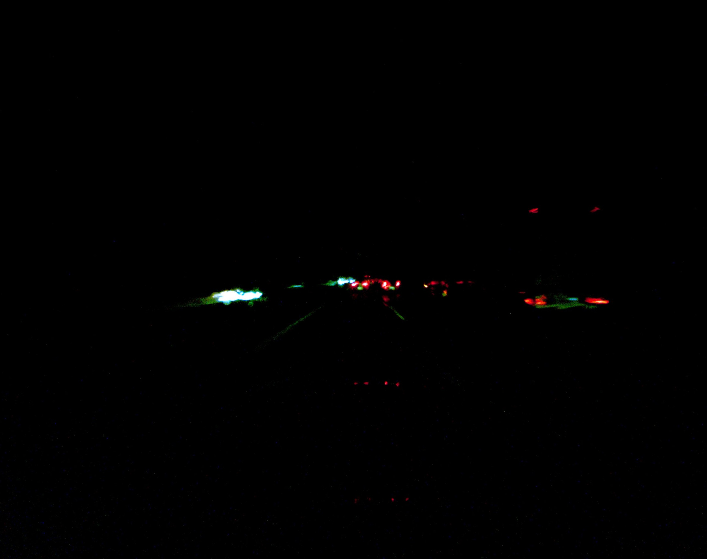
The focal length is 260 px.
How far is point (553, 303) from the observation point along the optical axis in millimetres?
8709

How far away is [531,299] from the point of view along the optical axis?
31.2ft

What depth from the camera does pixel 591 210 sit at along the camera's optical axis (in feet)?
28.7

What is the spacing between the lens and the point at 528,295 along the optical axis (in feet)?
31.4

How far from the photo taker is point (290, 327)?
342 inches

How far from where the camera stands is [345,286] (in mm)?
29844

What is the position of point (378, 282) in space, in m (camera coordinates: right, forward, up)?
(4.16, 54.30, -0.96)

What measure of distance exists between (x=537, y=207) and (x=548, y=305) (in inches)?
133

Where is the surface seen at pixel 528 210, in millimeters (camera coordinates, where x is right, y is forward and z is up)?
(6261, 9743, 2436)

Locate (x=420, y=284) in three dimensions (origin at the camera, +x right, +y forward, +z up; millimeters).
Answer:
(12767, 54450, -1334)

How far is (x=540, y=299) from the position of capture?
31.9 ft

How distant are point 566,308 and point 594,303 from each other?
0.98 meters

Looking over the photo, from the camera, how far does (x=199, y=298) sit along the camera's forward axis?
344 inches

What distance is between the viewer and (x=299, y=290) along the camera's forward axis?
18.0 metres
